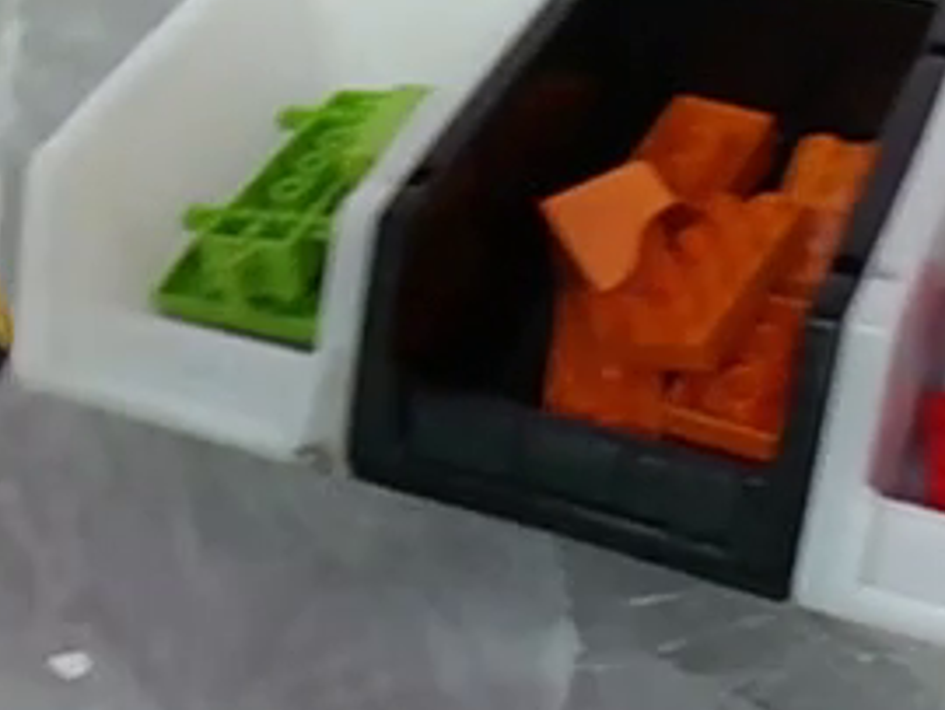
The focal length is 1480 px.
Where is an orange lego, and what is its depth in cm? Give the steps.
Location: (712, 152)
Opposite edges: (655, 122), (762, 175)
Span in pixels = sqrt((762 - 655)**2 + (175 - 122)**2) = 119 px
Actual span ~ 3.7 cm
Depth = focal length * actual span / span in pixels = 1480 * 3.7 / 119 = 46.0 cm
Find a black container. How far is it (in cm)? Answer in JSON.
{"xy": [827, 47], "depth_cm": 41.8}
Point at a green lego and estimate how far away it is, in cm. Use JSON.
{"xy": [257, 260], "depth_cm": 41.0}
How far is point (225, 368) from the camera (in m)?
0.382
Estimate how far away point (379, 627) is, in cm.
37.8
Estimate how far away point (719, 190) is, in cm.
42.8
